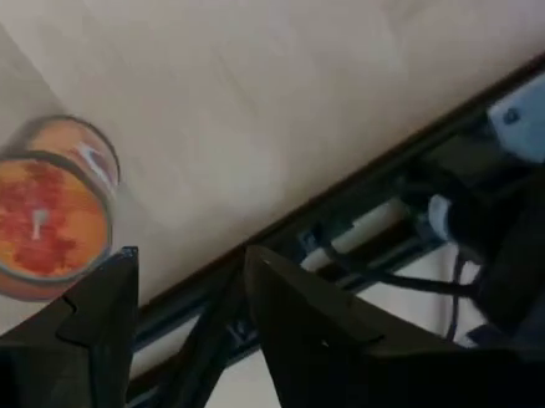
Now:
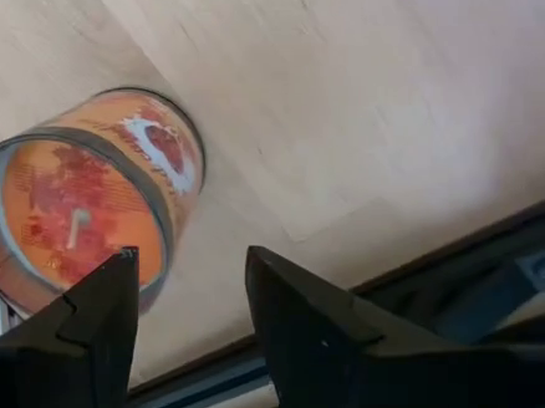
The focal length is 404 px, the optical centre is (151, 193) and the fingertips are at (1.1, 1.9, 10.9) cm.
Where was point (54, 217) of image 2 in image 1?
[15, 215]
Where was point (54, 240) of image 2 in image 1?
[14, 234]
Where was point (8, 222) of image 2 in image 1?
out of view
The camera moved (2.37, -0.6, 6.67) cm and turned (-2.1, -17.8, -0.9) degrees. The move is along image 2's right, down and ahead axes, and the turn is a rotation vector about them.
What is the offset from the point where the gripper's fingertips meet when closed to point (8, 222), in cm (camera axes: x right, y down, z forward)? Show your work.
Same point in image 1: out of view, so can't triangulate
Estimated depth ≈ 14.6 cm
Right of the camera = (x - centre x) · depth / focal length = (8 - 151) · 14.6 / 404 = -5.2 cm
Down from the camera = (y - centre y) · depth / focal length = (222 - 193) · 14.6 / 404 = 1.0 cm
From the fingertips = (right, down, depth) - fingertips = (-5.2, 1.0, 14.6) - (1.1, 1.9, 10.9) = (-6.3, -0.9, 3.7) cm
Is that point where the fingertips would close? no
